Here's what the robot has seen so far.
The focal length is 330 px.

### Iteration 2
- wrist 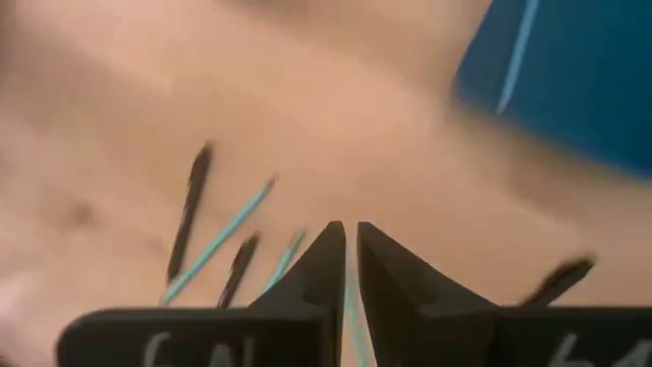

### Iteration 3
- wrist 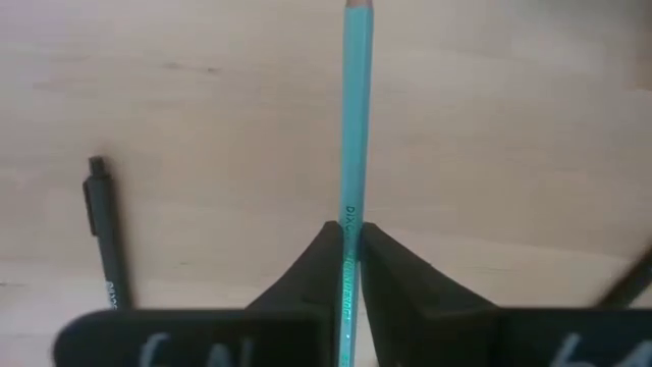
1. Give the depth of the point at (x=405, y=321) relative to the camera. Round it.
7 cm
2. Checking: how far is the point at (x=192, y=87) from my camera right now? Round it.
15 cm
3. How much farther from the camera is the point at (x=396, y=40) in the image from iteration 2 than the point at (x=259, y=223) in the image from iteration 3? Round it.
9 cm
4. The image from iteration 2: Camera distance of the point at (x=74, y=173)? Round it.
35 cm
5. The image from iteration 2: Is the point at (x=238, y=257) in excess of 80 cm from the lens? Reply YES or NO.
NO
